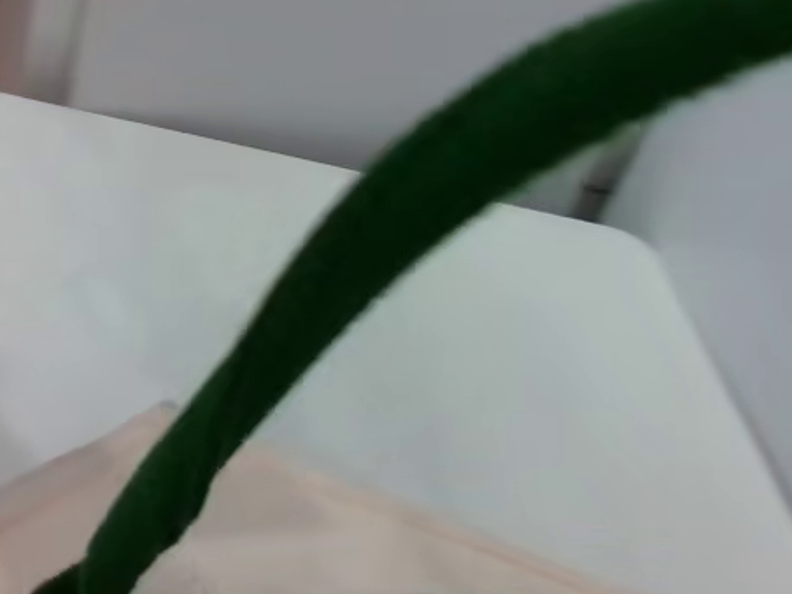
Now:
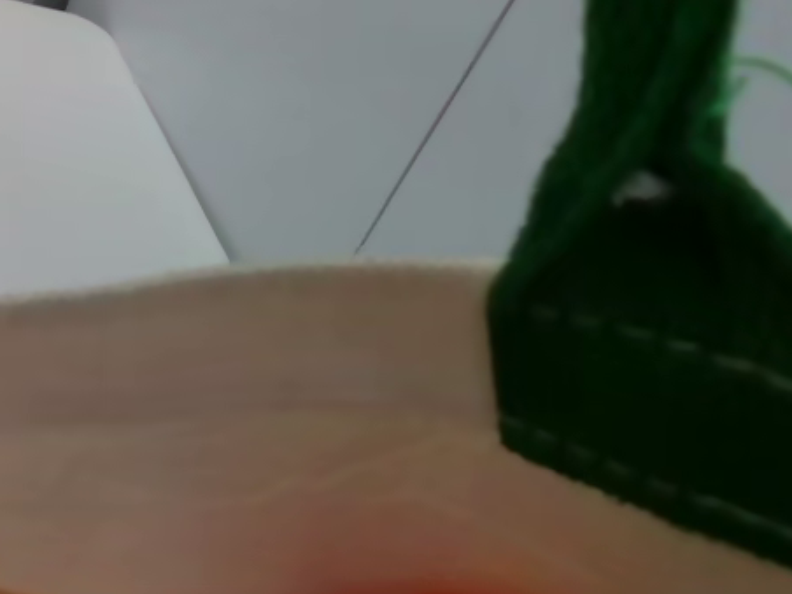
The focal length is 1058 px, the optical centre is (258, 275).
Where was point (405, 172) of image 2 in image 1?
out of view
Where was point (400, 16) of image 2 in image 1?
out of view
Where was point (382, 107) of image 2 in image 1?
out of view
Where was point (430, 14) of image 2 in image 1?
out of view
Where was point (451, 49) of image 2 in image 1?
out of view
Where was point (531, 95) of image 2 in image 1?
out of view
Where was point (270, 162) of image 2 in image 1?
out of view
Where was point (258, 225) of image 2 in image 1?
out of view
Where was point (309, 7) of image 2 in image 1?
out of view
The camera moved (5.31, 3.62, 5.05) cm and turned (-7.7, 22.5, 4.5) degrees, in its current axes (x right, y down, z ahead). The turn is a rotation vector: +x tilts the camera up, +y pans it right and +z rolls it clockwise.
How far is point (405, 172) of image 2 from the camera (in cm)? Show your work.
In image 1: out of view, so can't triangulate
Depth ≈ 47.4 cm
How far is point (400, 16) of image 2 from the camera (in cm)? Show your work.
In image 1: out of view, so can't triangulate
Depth ≈ 47.1 cm
